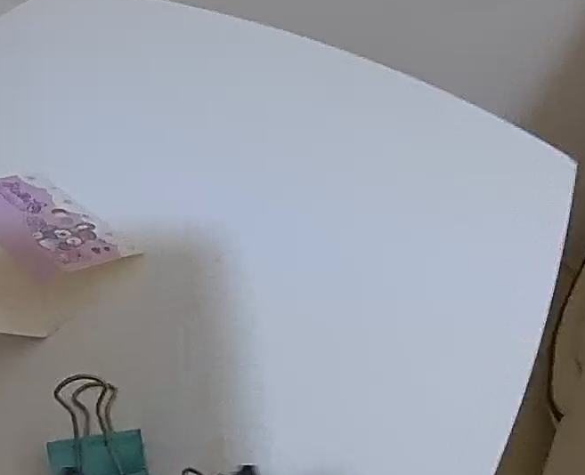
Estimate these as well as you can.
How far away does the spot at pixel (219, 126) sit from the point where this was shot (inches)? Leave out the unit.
9.2
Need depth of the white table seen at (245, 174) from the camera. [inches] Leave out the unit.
8.4
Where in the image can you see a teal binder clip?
(98, 454)
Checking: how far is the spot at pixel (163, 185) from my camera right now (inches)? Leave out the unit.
8.1
